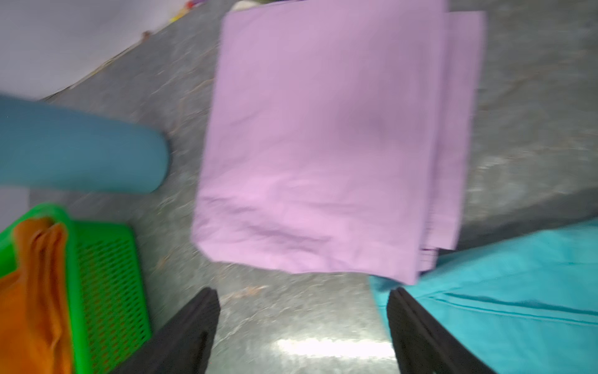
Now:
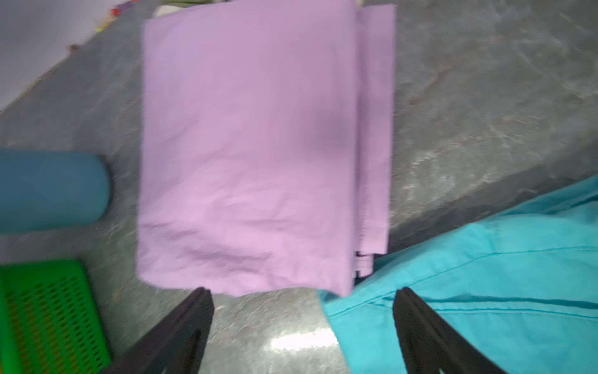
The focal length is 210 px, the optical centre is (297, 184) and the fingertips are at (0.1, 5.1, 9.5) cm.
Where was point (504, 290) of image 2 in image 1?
[578, 302]
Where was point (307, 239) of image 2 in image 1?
[374, 225]
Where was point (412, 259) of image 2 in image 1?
[479, 259]
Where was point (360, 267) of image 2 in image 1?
[422, 261]
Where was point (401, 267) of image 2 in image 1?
[466, 266]
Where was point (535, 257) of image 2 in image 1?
out of view
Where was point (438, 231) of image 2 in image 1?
[501, 237]
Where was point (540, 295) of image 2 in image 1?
out of view
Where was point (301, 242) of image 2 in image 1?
[368, 228]
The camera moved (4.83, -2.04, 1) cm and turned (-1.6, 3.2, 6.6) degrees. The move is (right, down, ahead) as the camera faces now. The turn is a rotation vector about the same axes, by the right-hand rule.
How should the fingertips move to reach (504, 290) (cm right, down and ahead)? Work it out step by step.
In image 1: (578, 302)
Lens distortion: small
Without the rotation = (578, 302) rotated by (1.6, -3.2, -6.6) degrees = (555, 257)
Parallax in x = 555 - 504 = 51 px
Pixels from centre = 555 - 297 = 258 px
Depth = (focal length * move right - pixels from centre * move ahead) / parallax = (210 * 4.83 - 258 * 1) / 51 = (1014.3 - 258) / 51 = 756.3 / 51 = 14.8 cm
Right of the camera ≈ 14.6 cm
Down from the camera ≈ 7.0 cm
From the fingertips = (right, down, depth) - fingertips = (14.6, 7.0, 14.8) - (0.1, 5.1, 9.5) = (14.5, 1.9, 5.3) cm
Between the fingers? no
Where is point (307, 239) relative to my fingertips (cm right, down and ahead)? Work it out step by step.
In image 1: (374, 225)
Lens distortion: small
Without the rotation = (374, 225) rotated by (1.6, -3.2, -6.6) degrees = (364, 210)
Parallax in x = 364 - 307 = 57 px
Pixels from centre = 364 - 297 = 67 px
Depth = (focal length * move right - pixels from centre * move ahead) / parallax = (210 * 4.83 - 67 * 1) / 57 = (1014.3 - 67) / 57 = 947.3 / 57 = 16.6 cm
Right of the camera ≈ 0.8 cm
Down from the camera ≈ 4.0 cm
From the fingertips = (right, down, depth) - fingertips = (0.8, 4.0, 16.6) - (0.1, 5.1, 9.5) = (0.7, -1.1, 7.1) cm
Between the fingers? no
